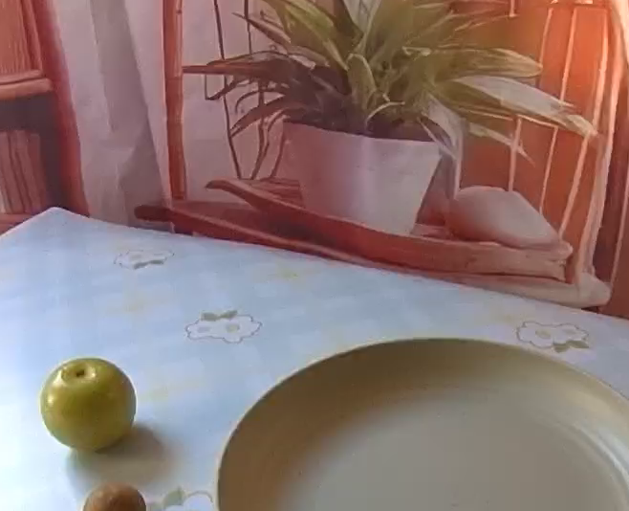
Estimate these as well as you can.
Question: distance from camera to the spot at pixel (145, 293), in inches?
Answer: I'd say 19.4 inches.

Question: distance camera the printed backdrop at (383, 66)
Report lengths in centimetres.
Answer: Estimated at 55.4 centimetres.

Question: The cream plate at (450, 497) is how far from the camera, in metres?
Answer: 0.290 metres, roughly.

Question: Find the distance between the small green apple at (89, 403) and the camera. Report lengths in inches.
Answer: 12.7 inches or so.

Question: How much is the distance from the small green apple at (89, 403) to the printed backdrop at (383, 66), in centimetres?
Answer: The distance is about 35.5 centimetres.

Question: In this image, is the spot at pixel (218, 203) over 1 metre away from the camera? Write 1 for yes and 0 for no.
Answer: 0

